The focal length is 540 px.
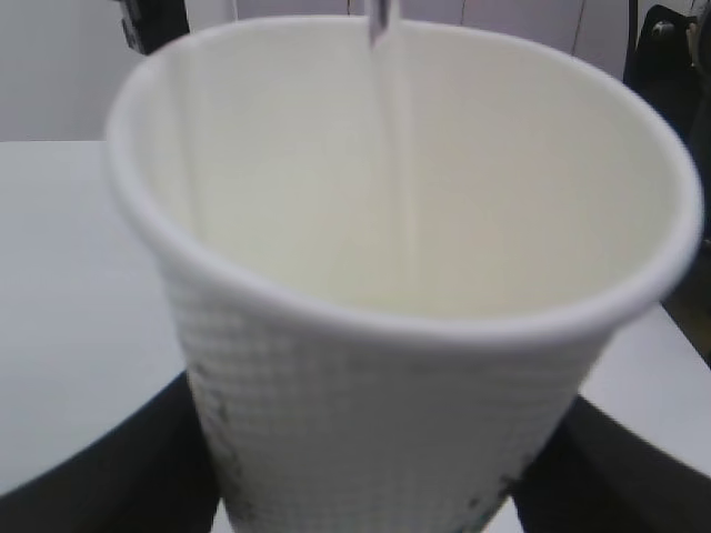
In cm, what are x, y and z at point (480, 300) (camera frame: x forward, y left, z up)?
(12.4, -2.8, -1.2)

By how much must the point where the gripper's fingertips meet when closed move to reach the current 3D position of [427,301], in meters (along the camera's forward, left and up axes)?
(0.016, -0.016, 0.019)

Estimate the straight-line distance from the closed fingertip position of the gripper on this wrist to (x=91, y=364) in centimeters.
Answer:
26.9

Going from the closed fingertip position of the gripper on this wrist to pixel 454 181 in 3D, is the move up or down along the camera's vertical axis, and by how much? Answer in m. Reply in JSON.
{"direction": "up", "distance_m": 0.046}

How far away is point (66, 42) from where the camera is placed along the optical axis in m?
0.639

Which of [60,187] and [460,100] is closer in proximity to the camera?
[460,100]

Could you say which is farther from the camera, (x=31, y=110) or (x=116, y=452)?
(x=31, y=110)

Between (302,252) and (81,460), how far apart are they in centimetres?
6.4

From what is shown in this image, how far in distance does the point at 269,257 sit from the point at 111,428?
22.4 cm

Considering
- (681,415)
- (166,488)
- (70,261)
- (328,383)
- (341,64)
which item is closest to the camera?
(328,383)

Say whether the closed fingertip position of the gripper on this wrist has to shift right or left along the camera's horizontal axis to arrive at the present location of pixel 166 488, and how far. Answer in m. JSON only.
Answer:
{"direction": "left", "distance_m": 0.031}

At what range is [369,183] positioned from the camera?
0.125 metres

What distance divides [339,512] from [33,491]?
4.0 cm

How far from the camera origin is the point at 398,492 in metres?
0.075

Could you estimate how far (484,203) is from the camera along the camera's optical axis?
11.7 centimetres

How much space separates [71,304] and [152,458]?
1.119 feet

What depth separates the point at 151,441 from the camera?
0.271 feet

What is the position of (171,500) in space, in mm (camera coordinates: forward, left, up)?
(85, 28, -39)

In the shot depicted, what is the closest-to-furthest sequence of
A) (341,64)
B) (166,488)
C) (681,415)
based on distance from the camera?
(166,488)
(341,64)
(681,415)

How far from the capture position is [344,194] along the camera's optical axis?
0.411 ft

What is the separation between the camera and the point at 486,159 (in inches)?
4.46

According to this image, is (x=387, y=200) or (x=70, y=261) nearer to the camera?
(x=387, y=200)

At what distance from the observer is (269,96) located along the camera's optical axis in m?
0.106

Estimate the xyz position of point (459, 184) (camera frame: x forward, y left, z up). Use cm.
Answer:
(12.0, -2.3, 1.4)

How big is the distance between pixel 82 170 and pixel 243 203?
0.499m

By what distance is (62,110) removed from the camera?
677 mm
